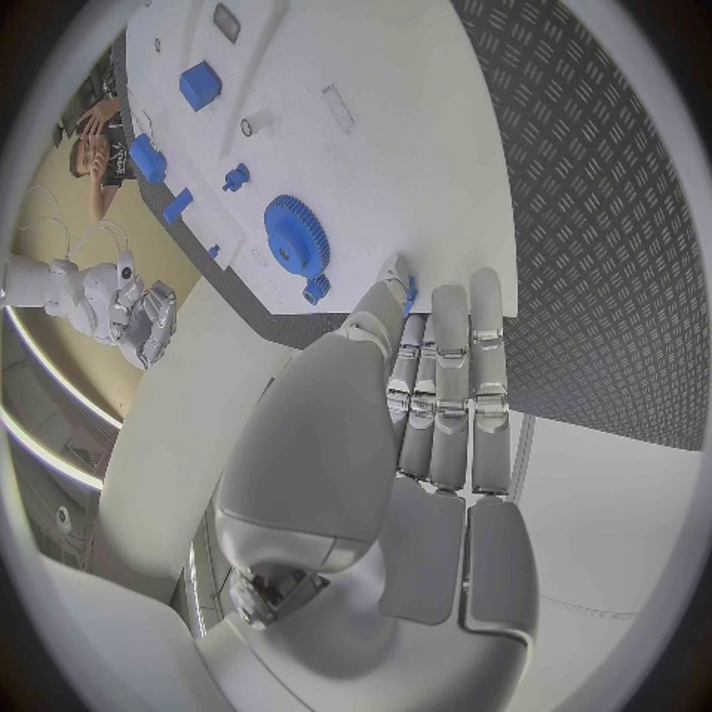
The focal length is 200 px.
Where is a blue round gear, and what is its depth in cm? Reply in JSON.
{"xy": [297, 241], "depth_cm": 12.9}
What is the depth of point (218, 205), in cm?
15.6
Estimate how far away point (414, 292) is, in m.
0.131
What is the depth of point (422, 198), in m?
0.085
